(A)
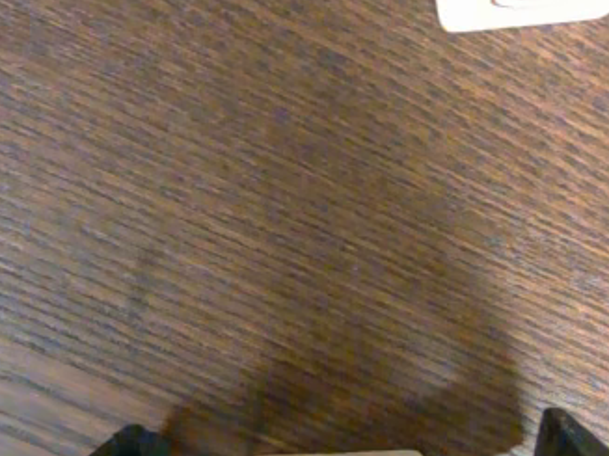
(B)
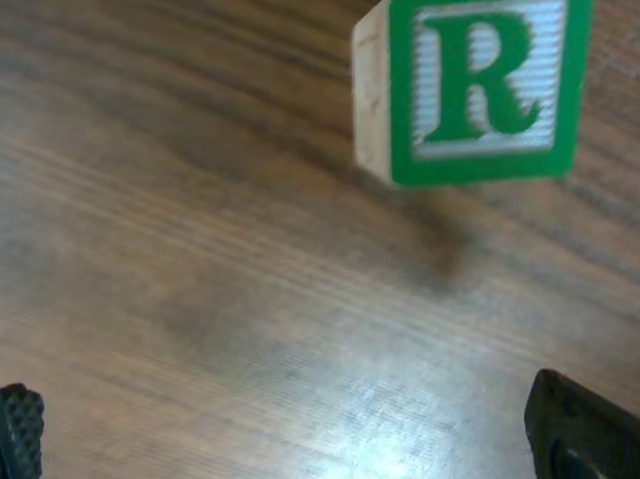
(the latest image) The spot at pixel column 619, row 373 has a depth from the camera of 13.2 cm.
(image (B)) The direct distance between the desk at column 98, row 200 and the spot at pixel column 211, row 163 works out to 2.8 cm.
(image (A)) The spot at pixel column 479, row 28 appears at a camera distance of 10.5 cm.
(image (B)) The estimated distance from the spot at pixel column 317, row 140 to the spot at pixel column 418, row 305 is 4.9 cm.
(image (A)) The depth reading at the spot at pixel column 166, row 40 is 10.4 cm.
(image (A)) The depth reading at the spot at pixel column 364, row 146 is 10.4 cm.
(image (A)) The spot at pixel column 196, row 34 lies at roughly 10.4 cm from the camera.
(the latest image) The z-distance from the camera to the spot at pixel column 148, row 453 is 12.6 cm.
